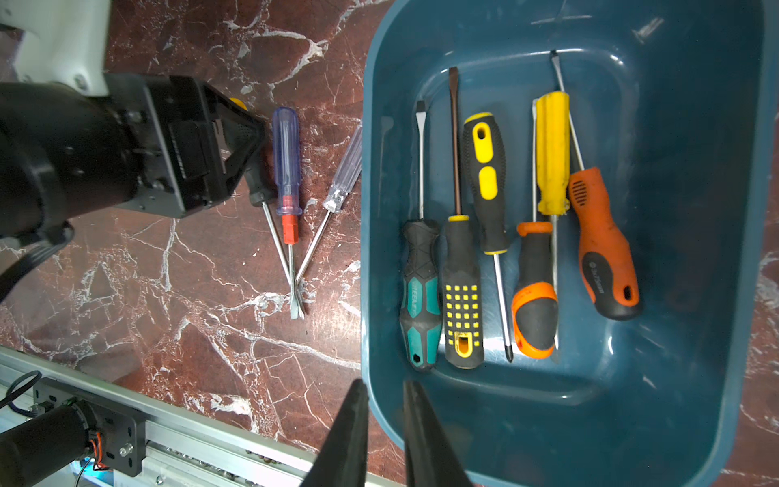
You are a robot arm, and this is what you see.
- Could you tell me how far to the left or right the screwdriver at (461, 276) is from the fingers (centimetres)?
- Right 5.0 cm.
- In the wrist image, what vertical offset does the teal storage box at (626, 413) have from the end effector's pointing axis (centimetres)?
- Down 6.5 cm.
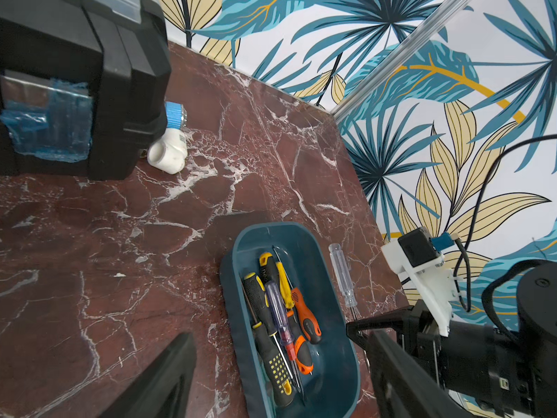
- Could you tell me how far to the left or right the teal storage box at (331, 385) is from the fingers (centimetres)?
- Right 7.4 cm.
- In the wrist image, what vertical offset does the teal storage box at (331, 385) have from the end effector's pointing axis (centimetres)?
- Down 28.5 cm.
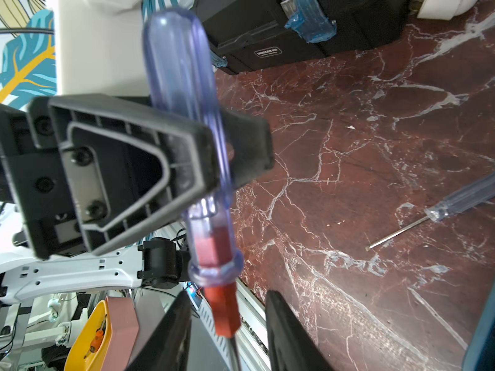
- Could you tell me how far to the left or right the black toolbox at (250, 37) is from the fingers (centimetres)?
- Right 3.9 cm.
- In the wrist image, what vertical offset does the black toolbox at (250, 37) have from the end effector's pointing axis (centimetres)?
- Up 13.5 cm.
